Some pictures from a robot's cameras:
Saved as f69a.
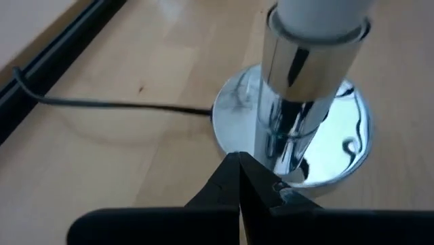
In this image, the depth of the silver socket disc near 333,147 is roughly 13.6cm.
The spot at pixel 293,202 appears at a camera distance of 6.0cm.
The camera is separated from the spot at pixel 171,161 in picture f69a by 14.8cm.
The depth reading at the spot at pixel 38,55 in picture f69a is 19.8cm.
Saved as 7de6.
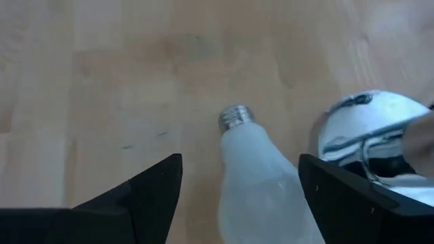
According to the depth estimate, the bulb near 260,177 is 11.8cm from the camera.
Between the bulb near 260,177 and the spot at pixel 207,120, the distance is 7.0cm.
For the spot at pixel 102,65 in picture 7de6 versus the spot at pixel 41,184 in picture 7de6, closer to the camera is the spot at pixel 41,184 in picture 7de6.
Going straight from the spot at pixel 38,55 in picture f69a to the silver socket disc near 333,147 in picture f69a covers 25.6cm.
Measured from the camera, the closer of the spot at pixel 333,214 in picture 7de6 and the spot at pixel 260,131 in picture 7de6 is the spot at pixel 333,214 in picture 7de6.
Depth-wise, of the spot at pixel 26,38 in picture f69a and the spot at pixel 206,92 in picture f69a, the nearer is the spot at pixel 206,92 in picture f69a.
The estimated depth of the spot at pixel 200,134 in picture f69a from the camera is 15.8cm.
